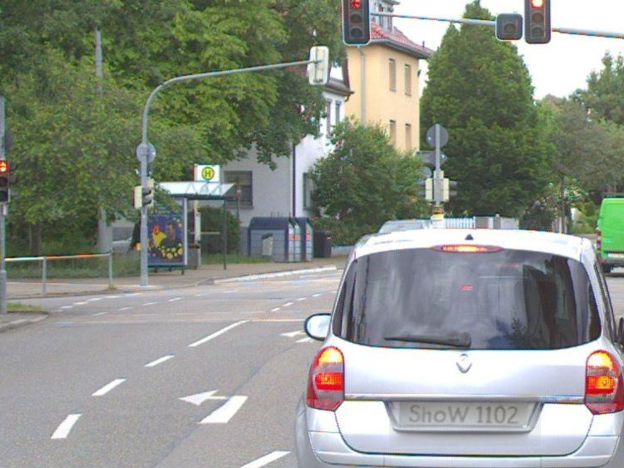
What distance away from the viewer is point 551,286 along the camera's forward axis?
1327 centimetres

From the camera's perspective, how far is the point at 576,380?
43.1ft

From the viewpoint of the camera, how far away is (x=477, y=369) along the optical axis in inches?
517

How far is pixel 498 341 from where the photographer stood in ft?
43.1

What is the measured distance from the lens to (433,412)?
13199mm

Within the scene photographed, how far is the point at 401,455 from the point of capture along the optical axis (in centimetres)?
1313

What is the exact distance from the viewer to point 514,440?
13.0 meters

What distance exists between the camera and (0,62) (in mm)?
57456

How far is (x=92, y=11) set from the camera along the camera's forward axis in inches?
2195
